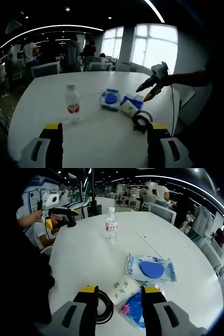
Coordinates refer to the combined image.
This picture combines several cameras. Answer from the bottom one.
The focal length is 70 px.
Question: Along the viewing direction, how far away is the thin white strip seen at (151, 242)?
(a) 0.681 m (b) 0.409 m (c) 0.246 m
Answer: b

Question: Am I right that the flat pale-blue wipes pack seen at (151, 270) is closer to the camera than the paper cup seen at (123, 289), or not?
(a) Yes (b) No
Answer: b

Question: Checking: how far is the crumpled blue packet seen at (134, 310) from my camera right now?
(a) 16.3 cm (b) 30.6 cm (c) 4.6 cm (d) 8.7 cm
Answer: a

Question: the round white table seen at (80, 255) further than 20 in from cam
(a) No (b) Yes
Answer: a

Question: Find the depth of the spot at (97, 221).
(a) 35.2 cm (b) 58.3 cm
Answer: b

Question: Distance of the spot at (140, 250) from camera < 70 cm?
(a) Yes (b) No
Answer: a

